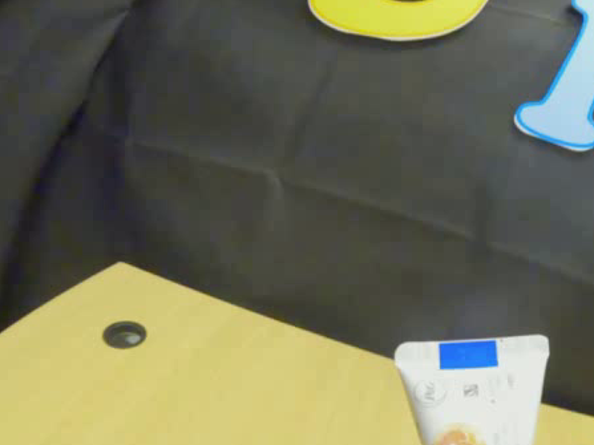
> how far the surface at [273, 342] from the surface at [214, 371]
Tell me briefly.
Roughly 11.2 centimeters.
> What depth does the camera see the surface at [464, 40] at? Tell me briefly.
Roughly 58.1 centimeters.
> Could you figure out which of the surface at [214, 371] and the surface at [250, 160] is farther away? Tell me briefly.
The surface at [250, 160] is further.
